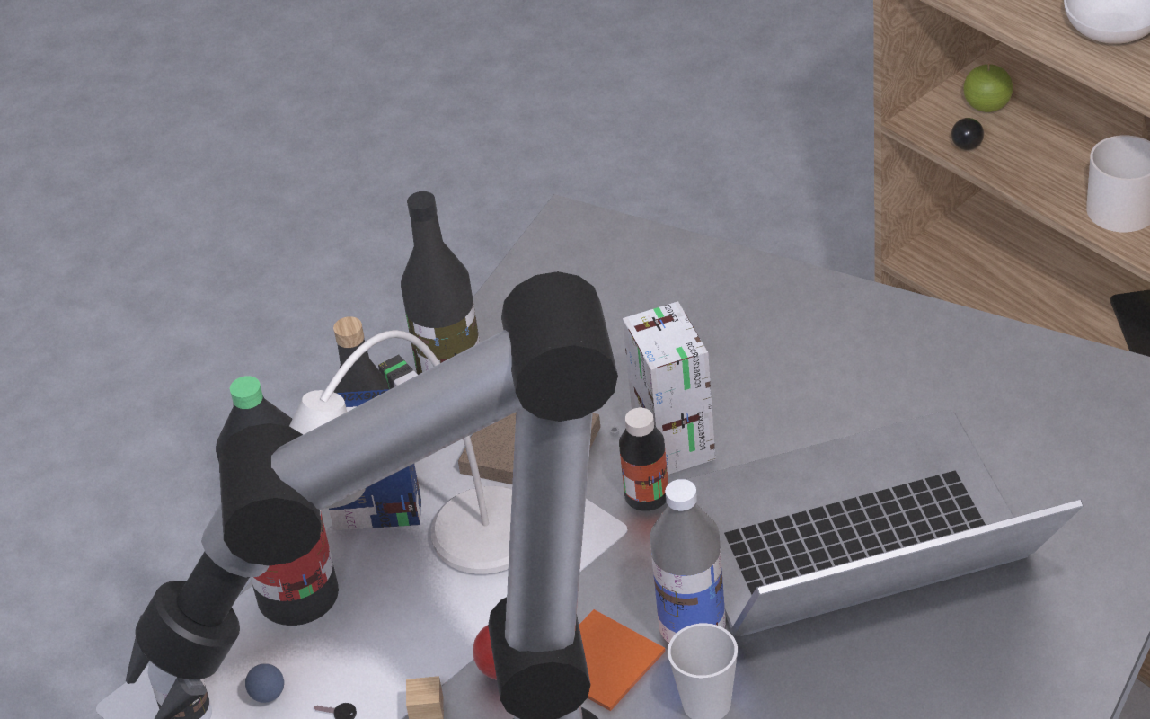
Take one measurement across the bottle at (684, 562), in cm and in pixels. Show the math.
True size ≈ 6.7 cm
Edge pixels: (653, 566), (720, 559)
Size in pixels = √((720 - 653)² + (566 - 559)²) = 67 px
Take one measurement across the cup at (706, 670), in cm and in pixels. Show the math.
True size ≈ 6.0 cm
Edge pixels: (672, 670), (734, 670)
Size in pixels = 734 - 672 = 62 px
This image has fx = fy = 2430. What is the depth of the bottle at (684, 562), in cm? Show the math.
Depth = focal length × true size / size in pixels = 2430 × 6.7 / 67 = 243.0 cm
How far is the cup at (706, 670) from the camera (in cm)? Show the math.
Depth = focal length × true size / size in pixels = 2430 × 6.0 / 62 = 235.2 cm
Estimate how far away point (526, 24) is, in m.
4.75
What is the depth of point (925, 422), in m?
2.68
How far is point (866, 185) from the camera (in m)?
4.31
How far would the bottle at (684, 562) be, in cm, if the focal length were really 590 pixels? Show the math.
Depth = focal length × true size / size in pixels = 590 × 6.7 / 67 = 59.0 cm
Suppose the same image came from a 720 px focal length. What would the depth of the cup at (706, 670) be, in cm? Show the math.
Depth = focal length × true size / size in pixels = 720 × 6.0 / 62 = 69.7 cm
